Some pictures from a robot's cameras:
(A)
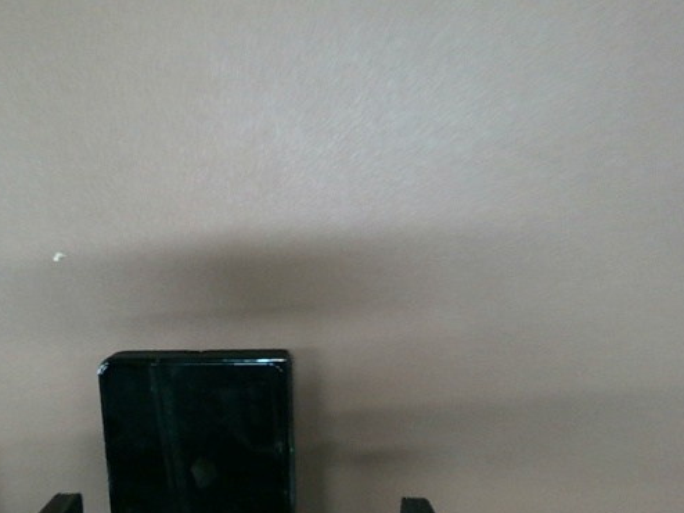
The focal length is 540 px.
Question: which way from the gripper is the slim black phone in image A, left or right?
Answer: Left

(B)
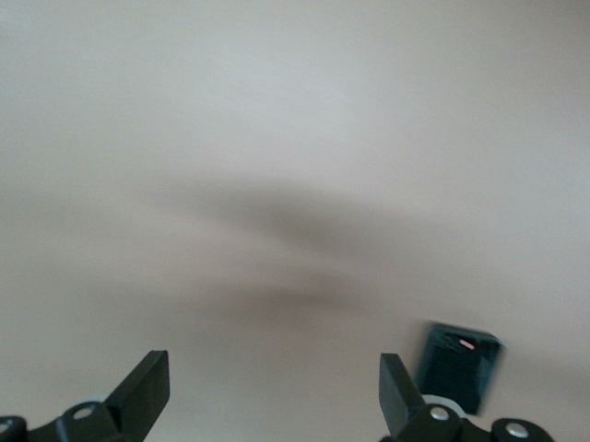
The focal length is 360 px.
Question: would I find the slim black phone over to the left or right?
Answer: Right

